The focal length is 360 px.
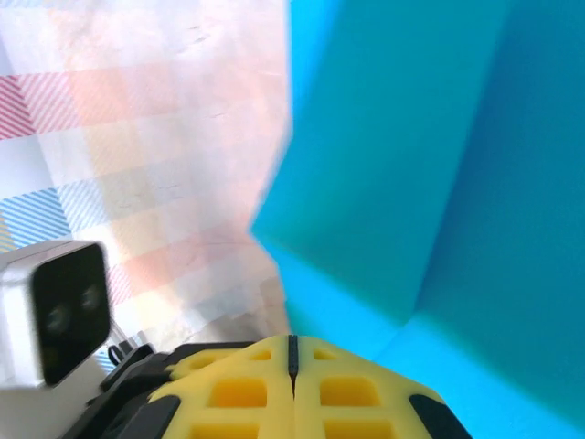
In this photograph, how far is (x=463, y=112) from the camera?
67 millimetres

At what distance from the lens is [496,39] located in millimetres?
61

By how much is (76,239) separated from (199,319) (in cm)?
43.3

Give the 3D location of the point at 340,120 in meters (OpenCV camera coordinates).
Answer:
(0.013, -0.025, 0.091)

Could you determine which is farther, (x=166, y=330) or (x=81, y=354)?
(x=166, y=330)

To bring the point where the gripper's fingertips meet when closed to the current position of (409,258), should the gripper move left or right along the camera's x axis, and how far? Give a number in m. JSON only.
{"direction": "right", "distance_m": 0.028}

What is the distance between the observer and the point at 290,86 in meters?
0.105

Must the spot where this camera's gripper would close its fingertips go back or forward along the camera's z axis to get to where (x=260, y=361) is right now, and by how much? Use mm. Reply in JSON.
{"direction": "back", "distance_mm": 17}

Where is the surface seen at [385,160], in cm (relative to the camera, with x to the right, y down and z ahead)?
(2.2, -1.4, 8.3)

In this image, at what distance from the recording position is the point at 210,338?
23.0 cm

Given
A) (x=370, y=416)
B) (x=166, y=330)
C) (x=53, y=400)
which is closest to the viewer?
(x=370, y=416)

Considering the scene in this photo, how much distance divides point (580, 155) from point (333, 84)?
0.177 feet

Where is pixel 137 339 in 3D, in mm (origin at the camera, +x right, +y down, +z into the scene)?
(-185, 146, 439)

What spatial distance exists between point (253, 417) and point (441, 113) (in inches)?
2.56

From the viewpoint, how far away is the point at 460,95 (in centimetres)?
6.7

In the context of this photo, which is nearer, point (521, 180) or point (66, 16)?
point (521, 180)

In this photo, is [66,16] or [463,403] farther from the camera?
[66,16]

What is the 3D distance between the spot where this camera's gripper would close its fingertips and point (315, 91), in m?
0.070

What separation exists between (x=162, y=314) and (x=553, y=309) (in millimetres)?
292

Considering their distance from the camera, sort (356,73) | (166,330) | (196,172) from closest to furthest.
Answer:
(356,73) → (196,172) → (166,330)

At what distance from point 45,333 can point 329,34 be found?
126mm

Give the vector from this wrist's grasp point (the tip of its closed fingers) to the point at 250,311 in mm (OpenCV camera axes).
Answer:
(-19, 8, 80)

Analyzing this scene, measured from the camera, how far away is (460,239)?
0.076 m

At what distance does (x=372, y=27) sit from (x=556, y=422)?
0.298 feet

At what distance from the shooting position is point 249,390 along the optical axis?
0.234 feet

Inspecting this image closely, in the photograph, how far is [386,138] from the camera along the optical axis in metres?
0.081

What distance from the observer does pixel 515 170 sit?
6.4 cm
